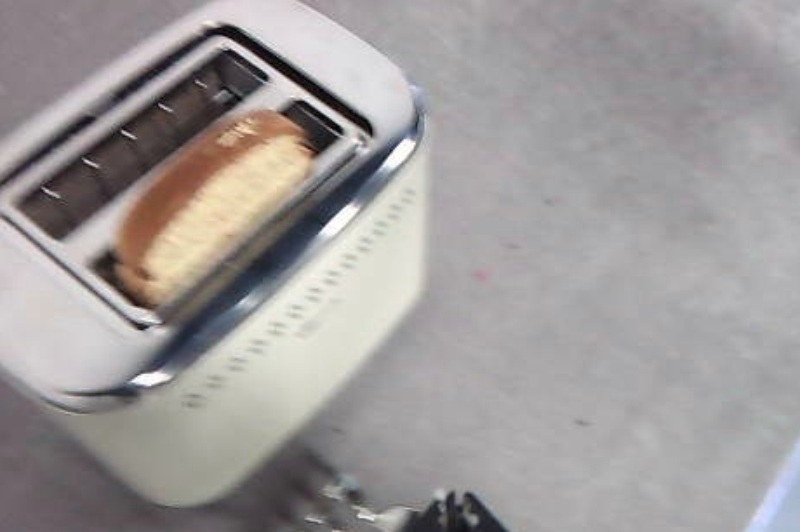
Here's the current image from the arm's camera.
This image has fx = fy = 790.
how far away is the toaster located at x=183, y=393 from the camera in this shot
37 cm.
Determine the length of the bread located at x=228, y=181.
11 cm.
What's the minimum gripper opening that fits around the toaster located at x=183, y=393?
25 cm.
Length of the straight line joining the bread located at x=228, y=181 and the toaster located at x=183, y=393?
10 cm.
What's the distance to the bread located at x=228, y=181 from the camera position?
34 cm.
